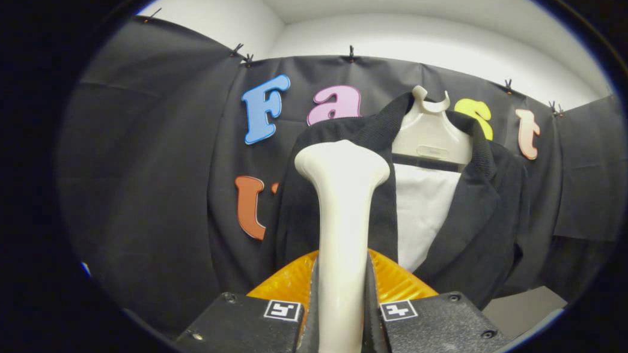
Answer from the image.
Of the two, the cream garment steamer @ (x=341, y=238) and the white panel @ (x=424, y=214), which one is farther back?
The white panel.
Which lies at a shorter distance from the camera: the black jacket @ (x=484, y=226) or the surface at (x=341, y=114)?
The black jacket @ (x=484, y=226).
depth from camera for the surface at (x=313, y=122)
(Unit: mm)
758 millimeters.
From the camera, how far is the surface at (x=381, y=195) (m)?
0.220 meters.
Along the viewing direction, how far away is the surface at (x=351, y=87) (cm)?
74.0 centimeters.
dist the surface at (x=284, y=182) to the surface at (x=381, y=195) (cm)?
13.9 centimeters.
